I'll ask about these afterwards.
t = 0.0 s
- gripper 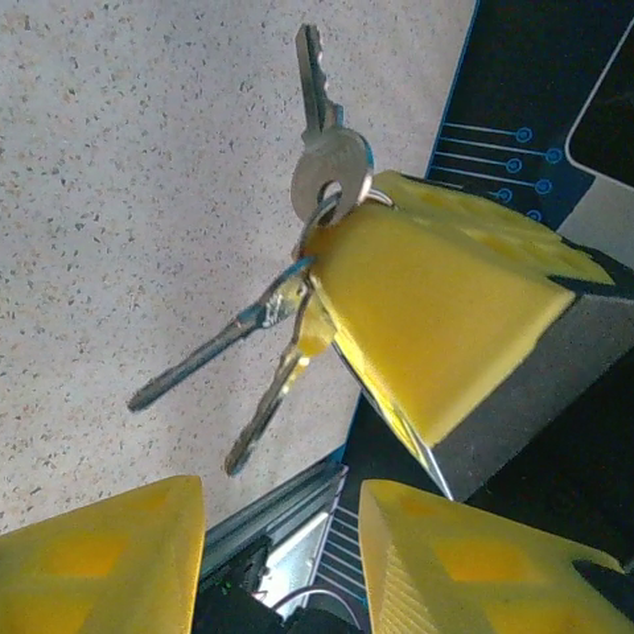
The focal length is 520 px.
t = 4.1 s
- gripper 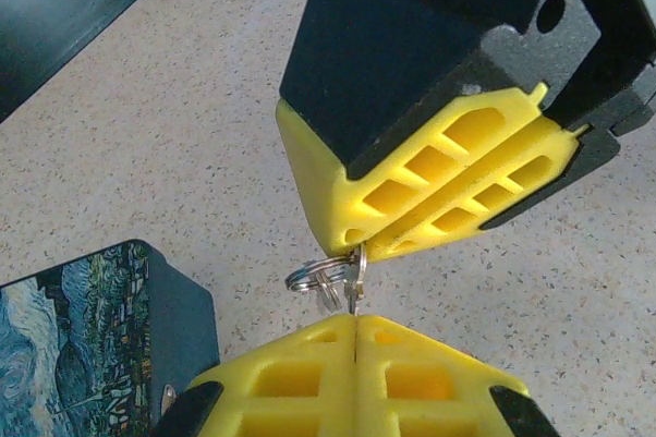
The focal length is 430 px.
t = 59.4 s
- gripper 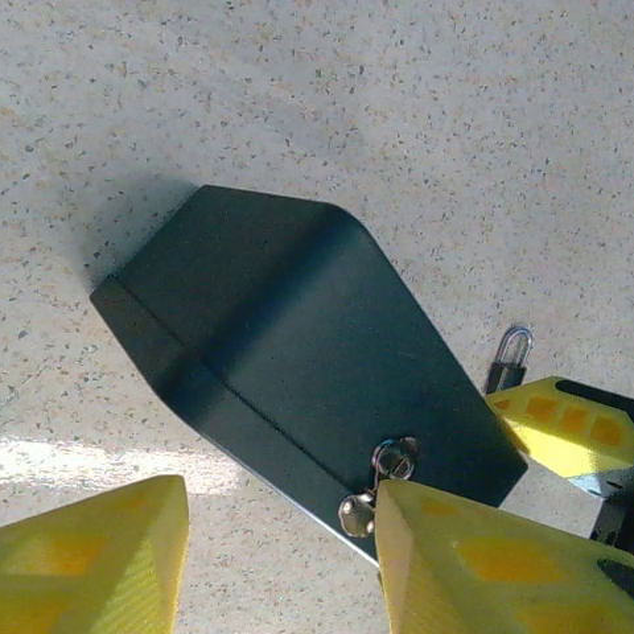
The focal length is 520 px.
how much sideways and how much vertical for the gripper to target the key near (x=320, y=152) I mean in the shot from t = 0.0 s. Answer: 0.006 m right, 0.059 m up
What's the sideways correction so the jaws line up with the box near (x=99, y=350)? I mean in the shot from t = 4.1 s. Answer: 0.115 m left
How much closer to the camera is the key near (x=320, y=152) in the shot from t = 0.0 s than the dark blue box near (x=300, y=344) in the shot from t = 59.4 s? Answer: 0.067 m
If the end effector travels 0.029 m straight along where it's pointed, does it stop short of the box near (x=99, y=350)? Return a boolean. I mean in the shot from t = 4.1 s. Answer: true
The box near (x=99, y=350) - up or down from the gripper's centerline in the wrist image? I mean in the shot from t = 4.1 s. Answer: down
